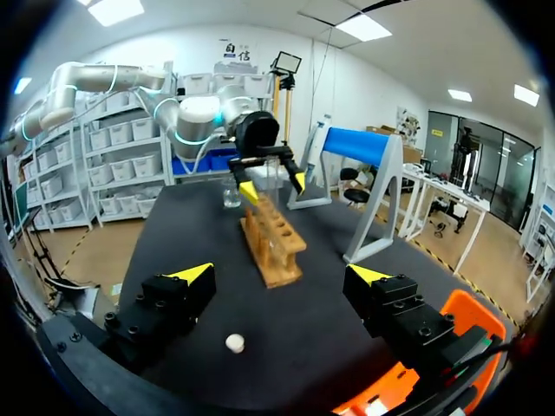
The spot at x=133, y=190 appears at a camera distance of 70.1 in.
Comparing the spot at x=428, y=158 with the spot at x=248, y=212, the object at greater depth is the spot at x=428, y=158.
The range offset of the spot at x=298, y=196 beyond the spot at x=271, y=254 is 12.8 in.
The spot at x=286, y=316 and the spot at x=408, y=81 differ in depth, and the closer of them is the spot at x=286, y=316.
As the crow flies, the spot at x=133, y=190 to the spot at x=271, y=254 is 92.7 in.
